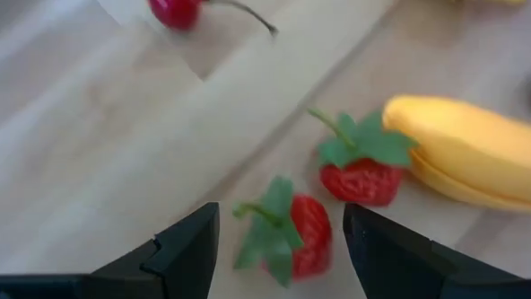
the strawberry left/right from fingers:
0.2 cm to the right
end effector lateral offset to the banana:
6.7 cm to the right
